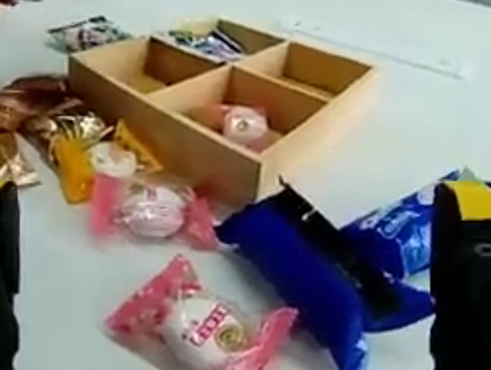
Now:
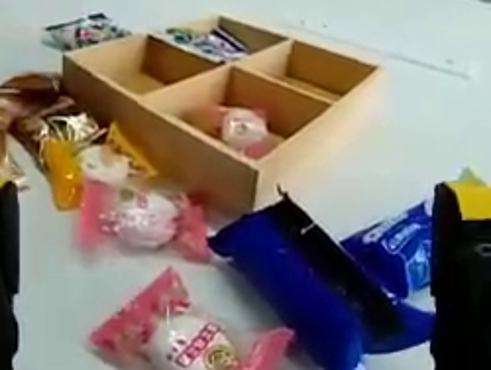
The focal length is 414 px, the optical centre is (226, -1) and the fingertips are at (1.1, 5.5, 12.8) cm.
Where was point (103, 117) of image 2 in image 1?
[109, 115]
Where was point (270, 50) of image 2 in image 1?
[267, 51]
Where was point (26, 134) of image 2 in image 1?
[35, 133]
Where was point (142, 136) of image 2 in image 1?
[148, 133]
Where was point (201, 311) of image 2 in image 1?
[211, 294]
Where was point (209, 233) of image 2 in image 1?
[214, 223]
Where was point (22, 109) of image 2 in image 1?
[29, 109]
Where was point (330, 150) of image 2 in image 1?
[329, 145]
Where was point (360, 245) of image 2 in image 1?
[358, 231]
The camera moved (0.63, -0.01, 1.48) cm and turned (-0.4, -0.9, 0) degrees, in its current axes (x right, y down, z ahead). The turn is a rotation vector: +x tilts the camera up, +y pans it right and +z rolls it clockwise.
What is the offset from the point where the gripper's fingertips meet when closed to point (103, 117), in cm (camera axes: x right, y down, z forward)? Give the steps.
In image 1: (109, 115)
Lens distortion: too large to triangulate
Depth ≈ 29.4 cm
Right of the camera ≈ -9.3 cm
Down from the camera ≈ 8.9 cm
Offset = (right, down, depth) - fingertips = (-9.3, 8.9, 29.4) - (1.1, 5.5, 12.8) = (-10.4, 3.4, 16.6) cm
Between the fingers? no
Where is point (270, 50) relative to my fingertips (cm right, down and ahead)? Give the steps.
In image 1: (267, 51)
Lens distortion: small
With the camera's turn undone = (267, 51) rotated by (0.4, 0.9, 0) degrees = (274, 48)
Shift in x = 274 - 270 = 4 px, too small to triangulate
Depth ≈ 38.4 cm
Right of the camera = (x - centre x) · depth / focal length = (270 - 226) · 38.4 / 414 = 4.1 cm
Down from the camera = (y - centre y) · depth / focal length = (50 - (-1)) · 38.4 / 414 = 4.7 cm
Offset = (right, down, depth) - fingertips = (4.1, 4.7, 38.4) - (1.1, 5.5, 12.8) = (3.0, -0.8, 25.6) cm
Between the fingers? no
